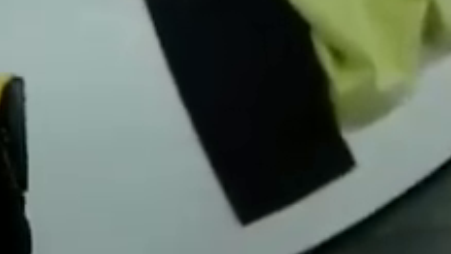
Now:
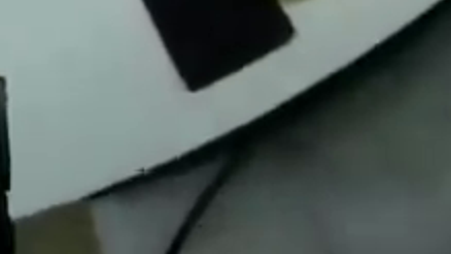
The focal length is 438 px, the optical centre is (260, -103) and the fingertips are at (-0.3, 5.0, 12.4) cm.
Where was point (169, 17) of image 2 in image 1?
[219, 140]
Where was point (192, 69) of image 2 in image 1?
[244, 200]
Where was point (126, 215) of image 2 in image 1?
out of view
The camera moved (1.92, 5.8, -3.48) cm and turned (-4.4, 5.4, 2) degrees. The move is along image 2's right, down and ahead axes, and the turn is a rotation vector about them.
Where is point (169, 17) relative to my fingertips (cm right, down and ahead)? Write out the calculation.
Same point in image 1: (219, 140)
Lens distortion: too large to triangulate
Depth ≈ 28.8 cm
Right of the camera ≈ -6.2 cm
Down from the camera ≈ 8.2 cm
Offset = (right, down, depth) − fingertips = (-6.2, 8.2, 28.8) − (-0.3, 5.0, 12.4) = (-5.9, 3.2, 16.4) cm
Between the fingers? no
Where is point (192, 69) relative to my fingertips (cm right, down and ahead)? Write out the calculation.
Same point in image 1: (244, 200)
Lens distortion: too large to triangulate
Depth ≈ 27.0 cm
Right of the camera ≈ -4.4 cm
Down from the camera ≈ 11.2 cm
Offset = (right, down, depth) − fingertips = (-4.4, 11.2, 27.0) − (-0.3, 5.0, 12.4) = (-4.1, 6.2, 14.6) cm
Between the fingers? no
